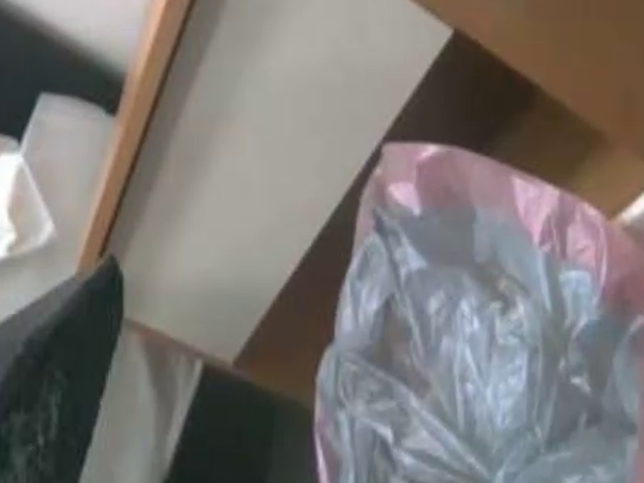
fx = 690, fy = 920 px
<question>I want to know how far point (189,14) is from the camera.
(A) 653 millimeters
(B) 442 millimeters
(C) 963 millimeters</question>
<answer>(B)</answer>
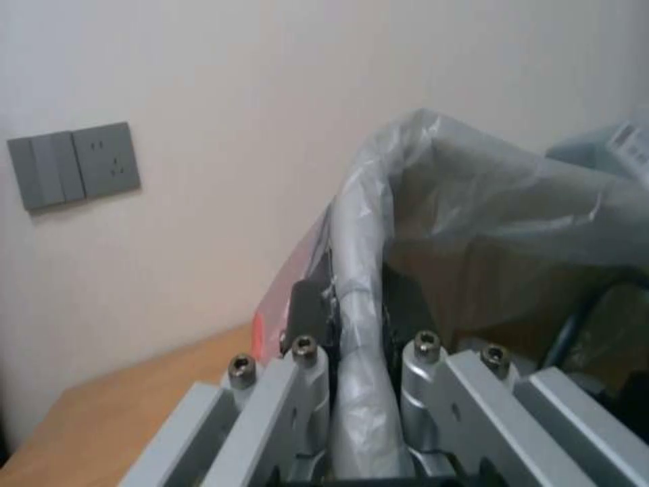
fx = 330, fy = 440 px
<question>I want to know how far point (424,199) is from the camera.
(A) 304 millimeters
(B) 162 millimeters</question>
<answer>(B)</answer>
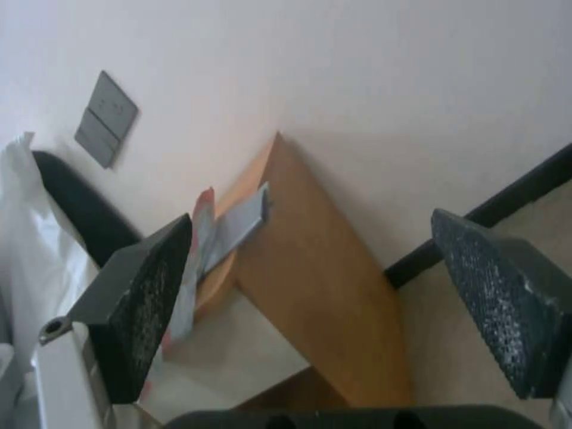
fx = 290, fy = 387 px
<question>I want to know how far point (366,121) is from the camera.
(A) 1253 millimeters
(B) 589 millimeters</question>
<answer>(B)</answer>
